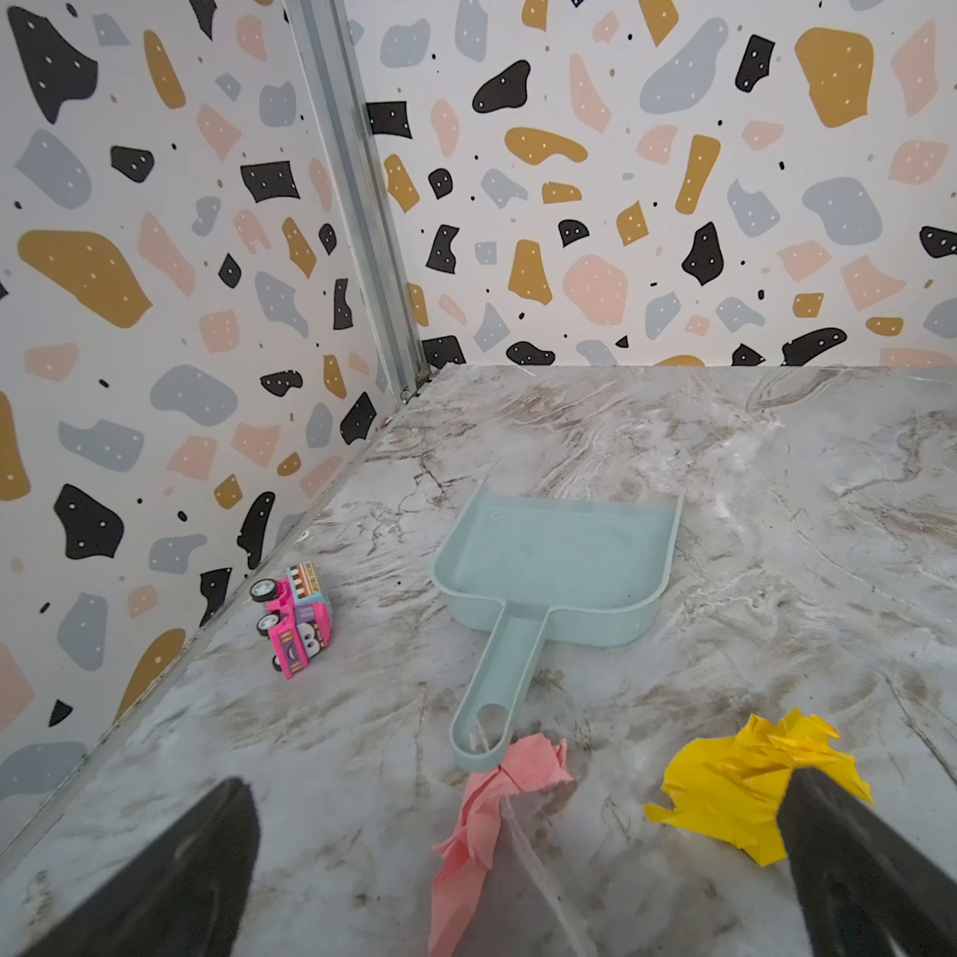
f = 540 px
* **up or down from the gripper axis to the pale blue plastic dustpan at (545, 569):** Down.
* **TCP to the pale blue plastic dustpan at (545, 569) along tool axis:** 18.7 centimeters.
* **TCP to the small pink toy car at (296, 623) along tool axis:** 14.7 centimeters.
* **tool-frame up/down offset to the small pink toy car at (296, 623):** Down: 7.6 centimeters.
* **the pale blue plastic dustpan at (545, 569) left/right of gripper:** Right.
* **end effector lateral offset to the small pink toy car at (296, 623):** Left: 10.4 centimeters.
